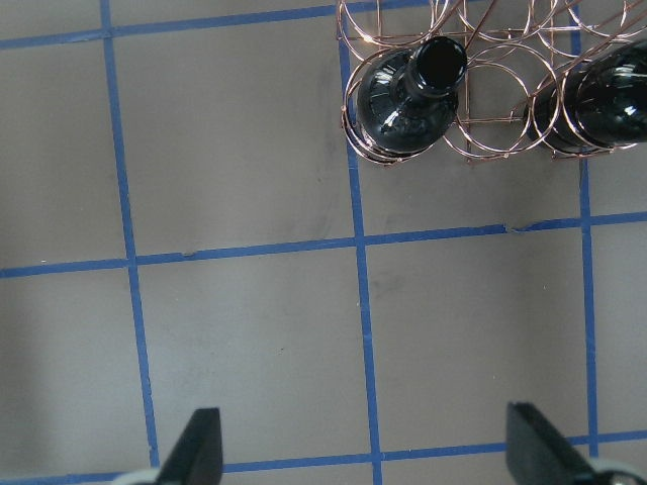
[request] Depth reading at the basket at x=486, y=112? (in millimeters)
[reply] 479
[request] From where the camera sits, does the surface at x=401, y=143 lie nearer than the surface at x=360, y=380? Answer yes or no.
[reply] yes
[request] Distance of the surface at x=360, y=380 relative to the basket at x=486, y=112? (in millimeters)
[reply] 312
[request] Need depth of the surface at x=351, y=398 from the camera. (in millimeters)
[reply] 508
